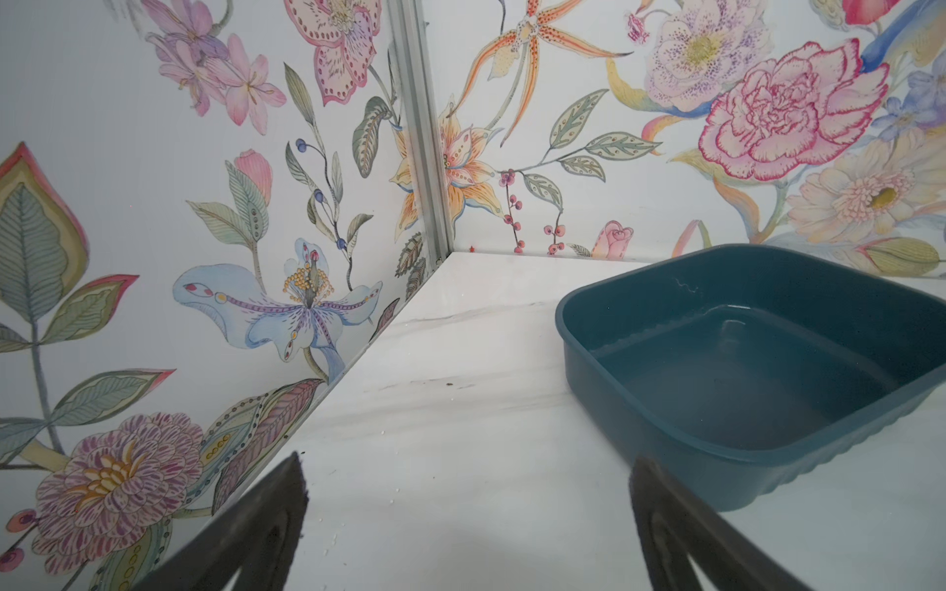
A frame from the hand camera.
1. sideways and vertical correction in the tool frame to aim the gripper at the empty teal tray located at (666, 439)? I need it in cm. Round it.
10cm right, then 5cm down
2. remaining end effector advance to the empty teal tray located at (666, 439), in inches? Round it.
2in
